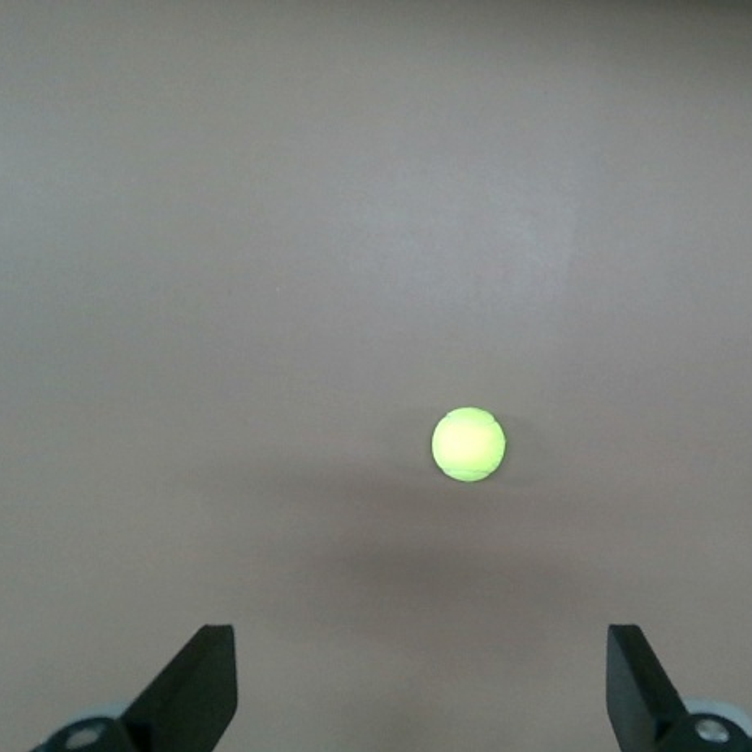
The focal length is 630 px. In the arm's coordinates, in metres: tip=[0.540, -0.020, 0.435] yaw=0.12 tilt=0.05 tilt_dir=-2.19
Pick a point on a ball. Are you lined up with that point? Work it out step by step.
Ball: at (470, 444)
Going straight down, the gripper lands at: (466, 411)
Gap right in the image ~ 0.003 m
Gap up in the image ~ -0.027 m
Image right, in the arm's axes = (cos(yaw), sin(yaw)) = (cos(0.12), sin(0.12)) = (0.993, 0.120)
Image up, in the arm's axes = (-sin(yaw), cos(yaw)) = (-0.120, 0.993)
Move = gap right * image right + gap up * image up = 0.003 * (0.993, 0.120) + (-0.027) * (-0.120, 0.993) = (0.006, -0.026) m
Goal = tip + move = (0.540, -0.020) + (0.006, -0.026) = (0.546, -0.046) m
Distance to move = sqrt(0.006**2 + (-0.026)**2) = 0.027 m
Lined up (within 0.02 m)? 0.027 >= 0.02, so no
